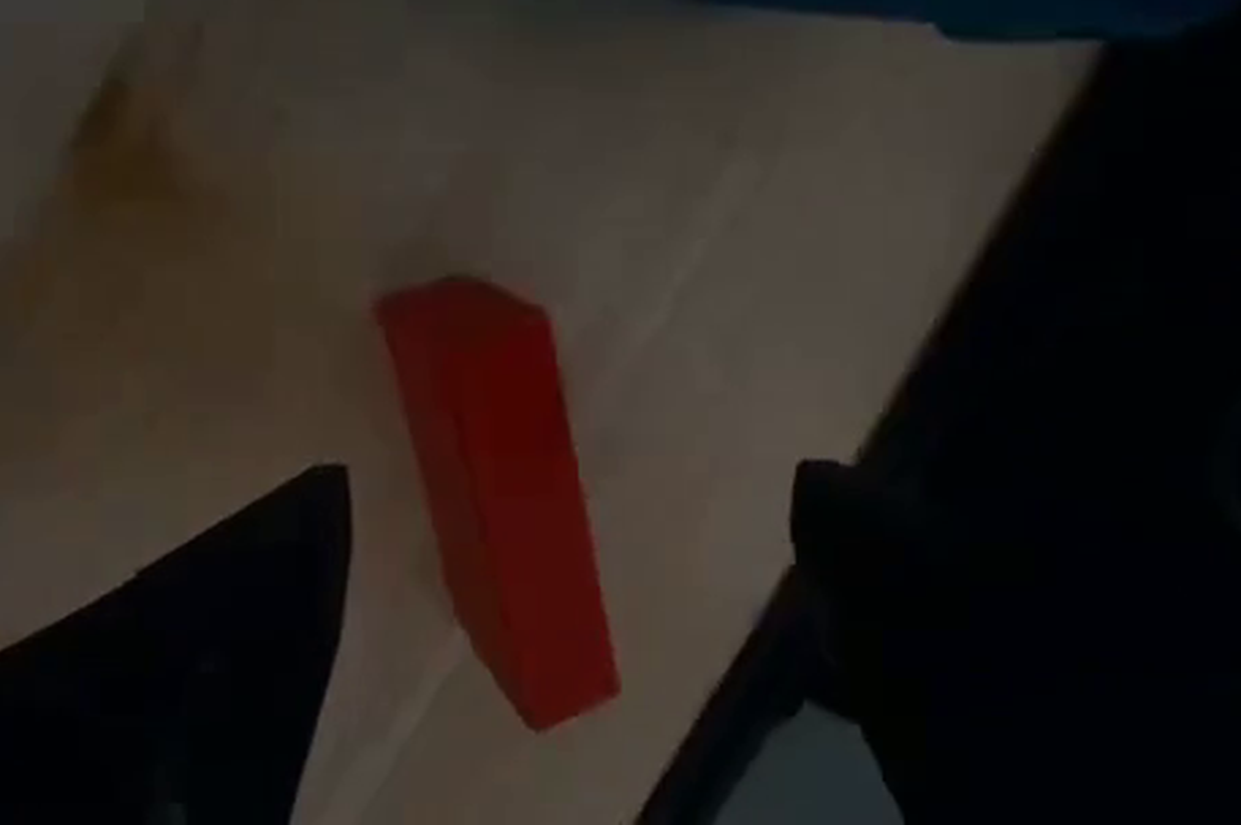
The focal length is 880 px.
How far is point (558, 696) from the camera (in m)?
0.13
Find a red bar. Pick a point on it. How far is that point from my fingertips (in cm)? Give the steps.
Where the fingertips would meet: pixel (579, 498), depth ≈ 11.0 cm
Red bar: pixel (498, 495), depth ≈ 11.8 cm
Forward = object depth - fingertip depth = 11.8 - 11.0 = 0.8 cm
Right of the fingertips ≈ -1.0 cm
Down from the fingertips ≈ 0.1 cm
Total distance = √(forward² + right² + down²) = √(0.8² + (-1.0)² + 0.1²) = 1.3 cm
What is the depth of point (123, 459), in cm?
12.6
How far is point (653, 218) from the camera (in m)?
0.15
